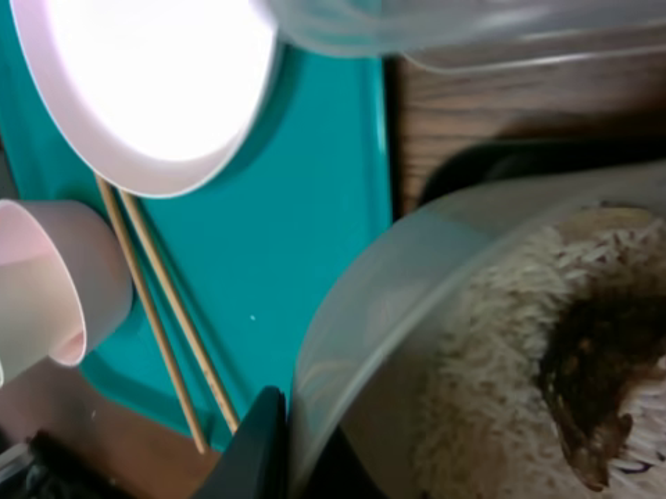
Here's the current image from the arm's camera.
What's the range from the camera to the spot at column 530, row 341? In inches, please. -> 5.1
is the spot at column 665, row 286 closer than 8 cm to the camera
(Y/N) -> N.
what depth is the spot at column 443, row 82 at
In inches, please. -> 6.4
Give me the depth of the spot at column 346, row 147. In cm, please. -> 18.8
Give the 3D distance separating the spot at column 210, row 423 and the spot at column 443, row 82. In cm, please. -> 26.1
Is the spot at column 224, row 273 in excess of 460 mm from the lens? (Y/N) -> N.
